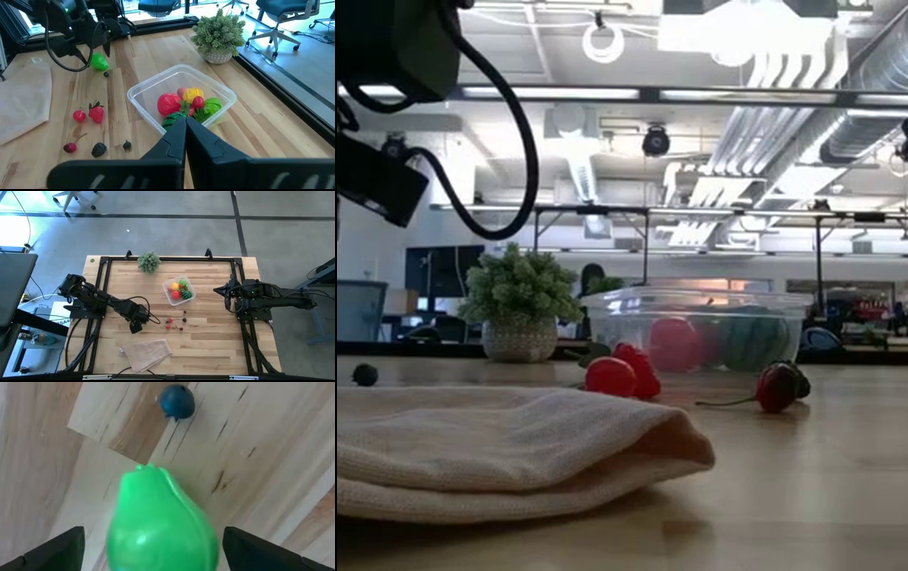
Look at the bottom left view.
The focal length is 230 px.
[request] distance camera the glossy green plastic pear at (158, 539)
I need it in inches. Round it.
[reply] 4
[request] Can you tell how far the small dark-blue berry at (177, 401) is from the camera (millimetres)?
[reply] 97
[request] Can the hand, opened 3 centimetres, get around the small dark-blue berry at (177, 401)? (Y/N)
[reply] Y.
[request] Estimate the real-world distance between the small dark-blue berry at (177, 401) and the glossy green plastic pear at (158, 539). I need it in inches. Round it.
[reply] 2
